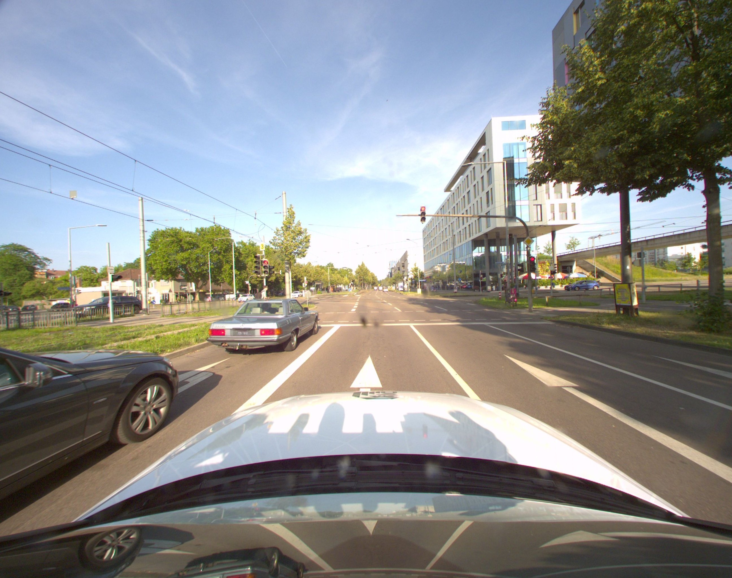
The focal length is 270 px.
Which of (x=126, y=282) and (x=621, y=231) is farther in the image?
(x=126, y=282)

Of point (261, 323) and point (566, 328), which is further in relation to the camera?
point (566, 328)

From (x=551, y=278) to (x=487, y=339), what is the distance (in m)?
59.5

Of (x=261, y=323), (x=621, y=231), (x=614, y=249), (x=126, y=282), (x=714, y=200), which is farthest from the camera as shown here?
(x=126, y=282)

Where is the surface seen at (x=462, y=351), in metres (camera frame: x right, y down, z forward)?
(2.15, 1.49, 6.45)

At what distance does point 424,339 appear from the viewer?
797 cm

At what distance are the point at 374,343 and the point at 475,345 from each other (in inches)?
105

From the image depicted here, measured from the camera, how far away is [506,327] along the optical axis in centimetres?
1028

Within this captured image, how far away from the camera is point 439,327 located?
34.1 feet

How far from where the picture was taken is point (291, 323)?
6.68 meters

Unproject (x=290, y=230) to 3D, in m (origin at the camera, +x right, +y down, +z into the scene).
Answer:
(-5.43, -3.81, 18.52)

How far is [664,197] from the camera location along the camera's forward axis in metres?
9.51

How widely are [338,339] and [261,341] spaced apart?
2.69 meters

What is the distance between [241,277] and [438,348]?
6645 centimetres

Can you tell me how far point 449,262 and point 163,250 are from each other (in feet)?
171

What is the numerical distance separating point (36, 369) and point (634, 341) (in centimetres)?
1087

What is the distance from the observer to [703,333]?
289 inches

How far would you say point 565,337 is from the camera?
26.2ft

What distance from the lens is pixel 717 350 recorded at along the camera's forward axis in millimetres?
5943

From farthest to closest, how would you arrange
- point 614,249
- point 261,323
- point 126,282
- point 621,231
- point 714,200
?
1. point 126,282
2. point 614,249
3. point 621,231
4. point 714,200
5. point 261,323

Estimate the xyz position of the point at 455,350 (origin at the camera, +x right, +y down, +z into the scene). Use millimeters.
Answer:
(2033, 1488, 6594)

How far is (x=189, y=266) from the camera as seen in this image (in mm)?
50734

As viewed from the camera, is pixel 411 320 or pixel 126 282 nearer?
pixel 411 320
